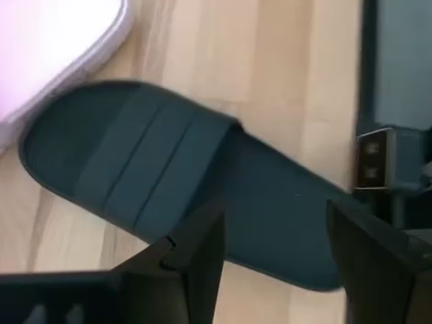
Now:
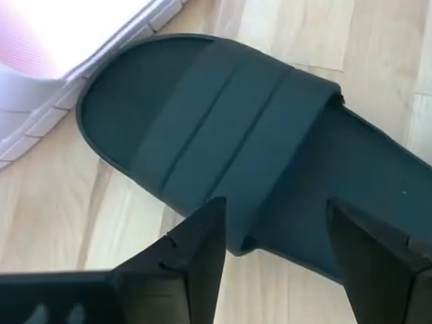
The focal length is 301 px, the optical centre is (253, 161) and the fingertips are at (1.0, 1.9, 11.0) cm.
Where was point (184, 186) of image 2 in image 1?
[123, 204]
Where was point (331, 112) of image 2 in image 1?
[234, 136]
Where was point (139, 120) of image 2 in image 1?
[77, 155]
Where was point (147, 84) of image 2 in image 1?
[83, 123]
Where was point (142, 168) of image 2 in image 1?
[85, 193]
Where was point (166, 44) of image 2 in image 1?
[99, 90]
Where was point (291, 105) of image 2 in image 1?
[204, 135]
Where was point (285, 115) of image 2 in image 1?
[199, 143]
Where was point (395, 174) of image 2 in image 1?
[290, 182]
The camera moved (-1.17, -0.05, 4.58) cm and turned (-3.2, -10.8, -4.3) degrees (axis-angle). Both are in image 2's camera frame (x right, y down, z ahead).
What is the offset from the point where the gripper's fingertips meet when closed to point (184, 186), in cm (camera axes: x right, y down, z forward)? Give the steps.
Match in image 1: (123, 204)
Lens distortion: small
With the camera's turn undone = (123, 204) rotated by (3.2, 10.8, 4.3) degrees = (184, 178)
Disparity in y = 178 − 186 = -8 px, too small to triangulate
Estimated depth ≈ 14.6 cm
Right of the camera = (x − centre x) × depth / focal length = (184 − 253) × 14.6 / 301 = -3.3 cm
Down from the camera = (y − centre y) × depth / focal length = (186 − 161) × 14.6 / 301 = 1.2 cm
From the fingertips = (right, down, depth) − fingertips = (-3.3, 1.2, 14.6) − (1.0, 1.9, 11.0) = (-4.3, -0.7, 3.6) cm
If I closed now, would that point be between the fingertips? no
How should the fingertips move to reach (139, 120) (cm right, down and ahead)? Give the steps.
Match in image 1: (77, 155)
Lens distortion: small
With the camera's turn undone = (77, 155) rotated by (3.2, 10.8, 4.3) degrees = (147, 129)
Disparity in y = 129 − 120 = 9 px, too small to triangulate
Estimated depth ≈ 16.8 cm
Right of the camera = (x − centre x) × depth / focal length = (139 − 253) × 16.8 / 301 = -6.4 cm
Down from the camera = (y − centre y) × depth / focal length = (120 − 161) × 16.8 / 301 = -2.3 cm
From the fingertips = (right, down, depth) − fingertips = (-6.4, -2.3, 16.8) − (1.0, 1.9, 11.0) = (-7.4, -4.2, 5.8) cm
If I closed now, would that point be between the fingertips? no
